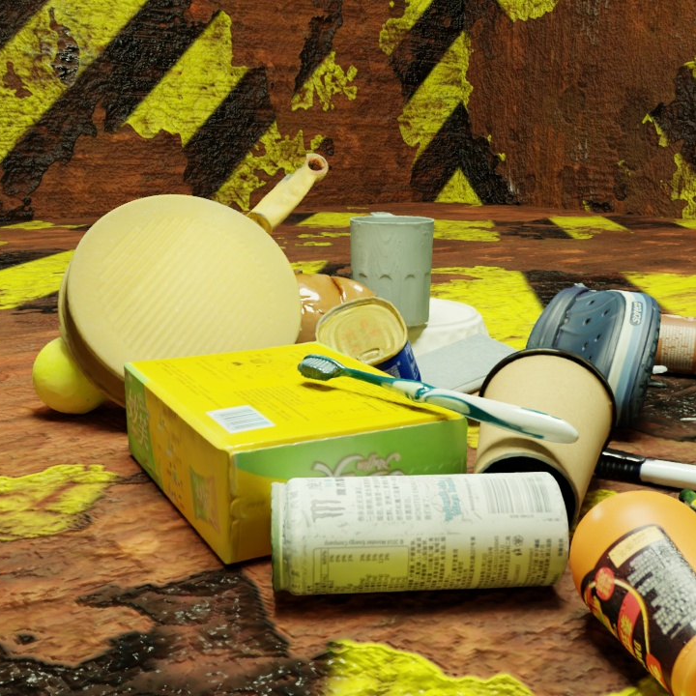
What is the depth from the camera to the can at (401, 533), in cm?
45.1
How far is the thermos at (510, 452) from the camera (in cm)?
55.2
